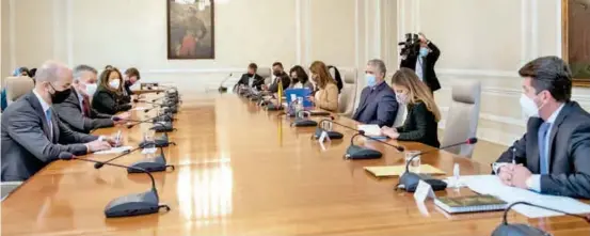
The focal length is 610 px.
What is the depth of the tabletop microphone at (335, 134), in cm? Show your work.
Edge pixels: (315, 129), (363, 131)
Actual size parallel to the image plane ≈ 25.4 cm
Apparent size = √((363 − 315)² + (131 − 129)²) = 48 px
Depth = focal length × actual size / apparent size = 610 × 25.4 / 48 = 322.8 cm
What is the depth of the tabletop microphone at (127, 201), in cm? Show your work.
Edge pixels: (59, 155), (169, 210)
Actual size parallel to the image plane ≈ 33.2 cm
Apparent size = √((169 − 59)² + (210 − 155)²) = 123 px
Depth = focal length × actual size / apparent size = 610 × 33.2 / 123 = 164.7 cm
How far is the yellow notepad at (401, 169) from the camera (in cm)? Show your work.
Edge pixels: (368, 172), (439, 169)
Actual size parallel to the image plane ≈ 26.2 cm
Apparent size = √((439 − 368)² + (172 − 169)²) = 71 px
Depth = focal length × actual size / apparent size = 610 × 26.2 / 71 = 225.1 cm
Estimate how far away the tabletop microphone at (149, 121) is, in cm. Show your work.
Edge pixels: (126, 125), (170, 122)
Actual size parallel to the image plane ≈ 30.7 cm
Apparent size = √((170 − 126)² + (125 − 122)²) = 44 px
Depth = focal length × actual size / apparent size = 610 × 30.7 / 44 = 425.6 cm
